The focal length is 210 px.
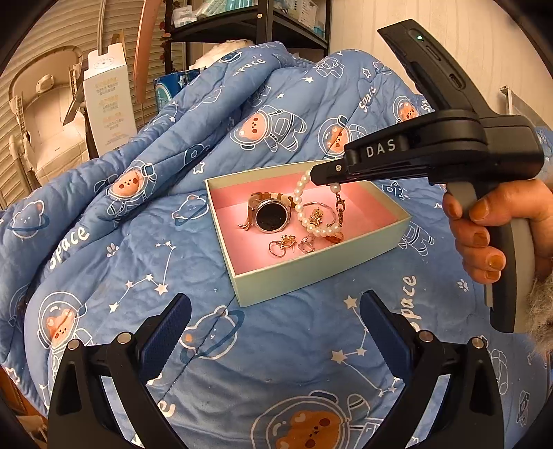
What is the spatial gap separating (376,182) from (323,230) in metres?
0.191

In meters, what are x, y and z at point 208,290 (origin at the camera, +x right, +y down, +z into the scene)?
(-0.062, 0.053, 0.182)

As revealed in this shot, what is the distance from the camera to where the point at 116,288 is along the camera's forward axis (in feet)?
0.528

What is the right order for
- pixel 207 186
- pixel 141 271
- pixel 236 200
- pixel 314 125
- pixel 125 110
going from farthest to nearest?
pixel 125 110 > pixel 314 125 > pixel 236 200 > pixel 207 186 > pixel 141 271

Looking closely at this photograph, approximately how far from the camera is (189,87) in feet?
1.050

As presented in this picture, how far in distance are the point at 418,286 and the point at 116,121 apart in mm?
636

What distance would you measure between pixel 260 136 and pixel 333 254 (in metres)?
0.207

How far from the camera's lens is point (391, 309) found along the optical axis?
172mm

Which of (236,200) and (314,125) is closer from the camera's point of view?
(236,200)

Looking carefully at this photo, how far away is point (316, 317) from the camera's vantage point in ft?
0.556

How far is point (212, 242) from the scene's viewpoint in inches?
8.92

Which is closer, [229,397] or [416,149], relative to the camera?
[416,149]

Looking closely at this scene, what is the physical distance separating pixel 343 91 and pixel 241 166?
0.725 ft

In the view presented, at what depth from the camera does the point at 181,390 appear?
11.0 centimetres

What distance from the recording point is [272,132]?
287 mm

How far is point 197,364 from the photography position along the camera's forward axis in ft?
0.426

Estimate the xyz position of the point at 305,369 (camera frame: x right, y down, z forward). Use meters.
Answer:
(0.022, 0.103, 0.134)

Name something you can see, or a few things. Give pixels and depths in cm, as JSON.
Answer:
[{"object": "blanket", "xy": [138, 259], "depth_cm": 19.2}, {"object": "pink-lined box", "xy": [242, 280], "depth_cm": 14.8}, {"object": "watch", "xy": [271, 216], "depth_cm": 23.3}]
